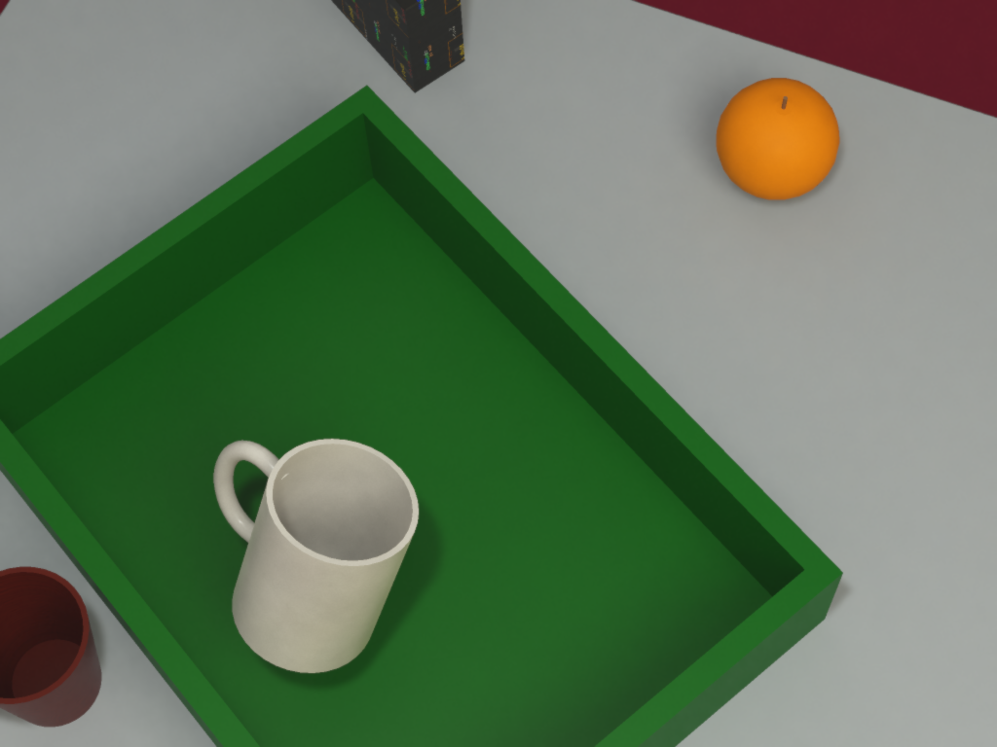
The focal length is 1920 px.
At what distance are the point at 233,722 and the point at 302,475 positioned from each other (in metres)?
0.130

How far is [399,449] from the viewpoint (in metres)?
1.107

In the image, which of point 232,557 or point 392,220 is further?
point 392,220

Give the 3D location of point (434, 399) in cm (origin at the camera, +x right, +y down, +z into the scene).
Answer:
(-3.7, 1.5, 112.0)

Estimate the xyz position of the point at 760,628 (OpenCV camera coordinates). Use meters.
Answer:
(0.134, 0.131, 0.979)

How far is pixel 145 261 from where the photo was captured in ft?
3.553

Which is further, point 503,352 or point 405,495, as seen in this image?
point 503,352

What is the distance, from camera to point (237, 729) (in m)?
0.963

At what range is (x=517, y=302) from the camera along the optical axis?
1.107 metres

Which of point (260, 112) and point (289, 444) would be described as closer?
point (289, 444)

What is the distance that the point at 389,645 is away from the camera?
41.55 inches

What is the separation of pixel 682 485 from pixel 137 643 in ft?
1.020

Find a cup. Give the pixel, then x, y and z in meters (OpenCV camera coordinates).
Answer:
(45, 649), at (-0.250, 0.152, 1.058)

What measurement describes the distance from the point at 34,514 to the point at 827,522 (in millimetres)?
452

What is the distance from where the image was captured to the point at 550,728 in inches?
40.66

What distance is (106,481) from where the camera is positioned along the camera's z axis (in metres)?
1.103

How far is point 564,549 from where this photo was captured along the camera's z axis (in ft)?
3.535

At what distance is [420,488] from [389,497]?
0.135 m
